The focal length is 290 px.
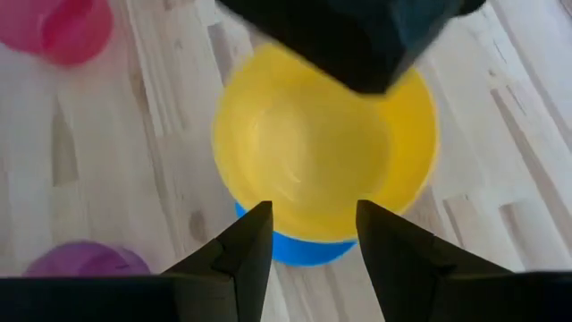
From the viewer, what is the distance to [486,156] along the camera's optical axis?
289 millimetres

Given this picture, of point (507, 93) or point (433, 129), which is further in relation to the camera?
point (507, 93)

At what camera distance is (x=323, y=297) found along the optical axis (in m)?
0.28

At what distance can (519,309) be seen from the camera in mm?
41

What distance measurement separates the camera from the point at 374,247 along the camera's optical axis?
0.09m

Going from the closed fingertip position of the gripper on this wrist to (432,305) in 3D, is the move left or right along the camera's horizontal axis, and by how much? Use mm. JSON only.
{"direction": "right", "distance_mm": 19}

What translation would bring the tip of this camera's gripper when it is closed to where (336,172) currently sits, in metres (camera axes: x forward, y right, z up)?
(0.075, 0.018, 0.012)

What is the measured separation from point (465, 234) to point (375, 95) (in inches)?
10.73

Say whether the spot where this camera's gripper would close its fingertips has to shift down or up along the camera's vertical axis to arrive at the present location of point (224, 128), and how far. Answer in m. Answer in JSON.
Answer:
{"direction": "up", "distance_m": 0.038}

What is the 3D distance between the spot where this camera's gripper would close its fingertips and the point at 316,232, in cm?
5.4

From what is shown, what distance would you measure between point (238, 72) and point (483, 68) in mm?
277

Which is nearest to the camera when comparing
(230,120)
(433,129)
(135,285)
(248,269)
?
(135,285)

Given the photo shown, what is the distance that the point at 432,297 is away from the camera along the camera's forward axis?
61 millimetres

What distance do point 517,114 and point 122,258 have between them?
1.408ft

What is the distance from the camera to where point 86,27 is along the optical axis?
0.32m

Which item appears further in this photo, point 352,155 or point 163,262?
point 163,262

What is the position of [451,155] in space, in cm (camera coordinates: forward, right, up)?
(29.2, 16.1, 0.7)

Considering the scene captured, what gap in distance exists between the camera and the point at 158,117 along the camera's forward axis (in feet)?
1.07

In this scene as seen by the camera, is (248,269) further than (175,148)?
No

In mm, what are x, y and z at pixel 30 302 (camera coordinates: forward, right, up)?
(35, -32, -17)

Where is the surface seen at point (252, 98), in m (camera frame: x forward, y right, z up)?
(0.177, -0.023, 0.038)

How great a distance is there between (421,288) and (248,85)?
14.1 centimetres

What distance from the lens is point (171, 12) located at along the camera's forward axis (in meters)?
0.35

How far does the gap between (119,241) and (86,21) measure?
24.0 centimetres

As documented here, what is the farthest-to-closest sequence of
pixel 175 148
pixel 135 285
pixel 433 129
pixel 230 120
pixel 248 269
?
1. pixel 175 148
2. pixel 230 120
3. pixel 433 129
4. pixel 248 269
5. pixel 135 285

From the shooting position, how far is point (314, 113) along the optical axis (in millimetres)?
189

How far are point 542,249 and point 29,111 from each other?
1.865ft
